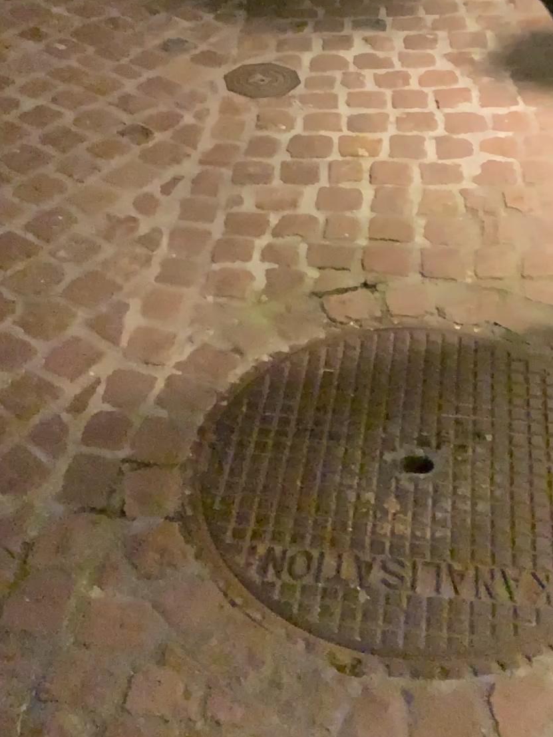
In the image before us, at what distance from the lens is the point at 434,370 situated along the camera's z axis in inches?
74.2

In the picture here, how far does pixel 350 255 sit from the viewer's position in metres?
2.13

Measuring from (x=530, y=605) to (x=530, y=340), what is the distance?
57cm

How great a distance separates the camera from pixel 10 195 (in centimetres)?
226

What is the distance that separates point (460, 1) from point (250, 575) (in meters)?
2.06

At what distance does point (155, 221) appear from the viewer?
2217 mm

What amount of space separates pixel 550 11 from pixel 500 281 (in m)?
1.27

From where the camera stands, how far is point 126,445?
1.77 meters

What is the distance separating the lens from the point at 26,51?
2723mm

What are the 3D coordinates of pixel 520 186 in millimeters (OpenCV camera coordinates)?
(536, -399, 2286)

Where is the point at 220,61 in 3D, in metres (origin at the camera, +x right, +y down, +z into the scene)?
(-0.15, -0.81, 2.74)

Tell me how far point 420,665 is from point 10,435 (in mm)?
757

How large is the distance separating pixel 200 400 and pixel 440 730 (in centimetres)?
70

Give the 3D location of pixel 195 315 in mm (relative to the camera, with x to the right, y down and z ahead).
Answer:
(-152, -100, 2007)

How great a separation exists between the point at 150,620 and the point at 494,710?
0.48 m

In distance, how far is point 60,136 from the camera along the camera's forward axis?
2.44 meters

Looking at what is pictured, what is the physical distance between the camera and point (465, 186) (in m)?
2.30

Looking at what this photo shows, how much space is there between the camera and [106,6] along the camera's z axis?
9.68 ft
